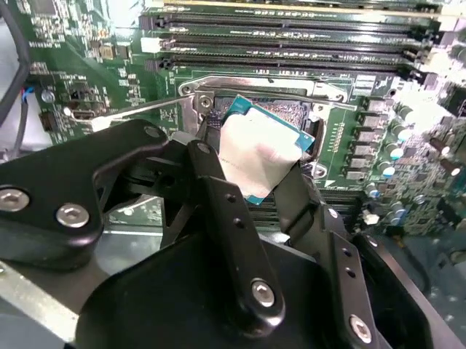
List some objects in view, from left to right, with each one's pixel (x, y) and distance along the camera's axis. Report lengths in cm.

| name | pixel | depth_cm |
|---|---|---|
| black RAM slot | [148, 22] | 13.9 |
| black RAM slot | [266, 42] | 15.8 |
| black RAM slot | [326, 55] | 16.2 |
| black RAM slot | [329, 69] | 16.4 |
| cylindrical capacitor | [371, 190] | 20.9 |
| cylindrical capacitor | [387, 170] | 19.8 |
| cylindrical capacitor | [391, 218] | 22.6 |
| cylindrical capacitor | [395, 151] | 18.9 |
| green motherboard | [396, 67] | 16.2 |
| cylindrical capacitor | [397, 209] | 22.0 |
| cylindrical capacitor | [403, 134] | 18.1 |
| cylindrical capacitor | [405, 113] | 17.5 |
| cylindrical capacitor | [436, 143] | 18.8 |
| cylindrical capacitor | [451, 168] | 19.4 |

